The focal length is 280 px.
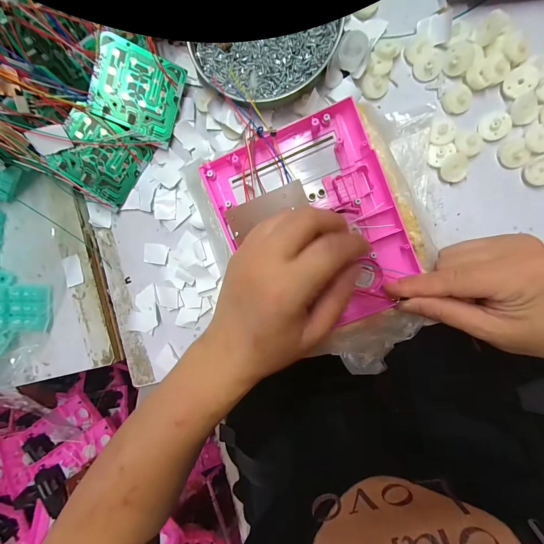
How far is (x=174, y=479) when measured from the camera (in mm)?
220

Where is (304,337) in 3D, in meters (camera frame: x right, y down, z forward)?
(0.021, 0.042, 0.182)

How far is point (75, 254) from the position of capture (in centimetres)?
29.2

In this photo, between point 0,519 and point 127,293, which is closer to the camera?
point 127,293

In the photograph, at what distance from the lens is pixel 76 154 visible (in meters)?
0.266

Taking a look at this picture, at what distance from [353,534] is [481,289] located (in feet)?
0.542

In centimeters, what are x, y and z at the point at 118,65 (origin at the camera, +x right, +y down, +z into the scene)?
(-13.6, -18.3, 25.1)

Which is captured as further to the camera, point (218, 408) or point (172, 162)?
point (172, 162)

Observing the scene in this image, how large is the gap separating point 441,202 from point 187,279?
24.9cm

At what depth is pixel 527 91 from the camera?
9.17 inches

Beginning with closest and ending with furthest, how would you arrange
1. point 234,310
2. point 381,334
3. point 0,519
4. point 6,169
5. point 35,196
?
point 234,310
point 381,334
point 6,169
point 35,196
point 0,519

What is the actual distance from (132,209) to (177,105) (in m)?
0.112

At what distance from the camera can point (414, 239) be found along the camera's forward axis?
0.719 feet

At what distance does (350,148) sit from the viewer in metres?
0.227

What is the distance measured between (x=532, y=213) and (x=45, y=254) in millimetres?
466

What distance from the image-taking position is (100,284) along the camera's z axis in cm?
29.5

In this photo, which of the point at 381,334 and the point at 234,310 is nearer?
the point at 234,310

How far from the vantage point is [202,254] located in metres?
0.274

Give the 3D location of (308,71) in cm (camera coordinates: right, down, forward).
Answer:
(3.3, -17.9, 25.3)

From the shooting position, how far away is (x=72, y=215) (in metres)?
0.289

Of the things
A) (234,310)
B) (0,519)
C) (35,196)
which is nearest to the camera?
(234,310)

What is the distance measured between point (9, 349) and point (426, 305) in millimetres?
401

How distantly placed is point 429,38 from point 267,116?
0.496ft
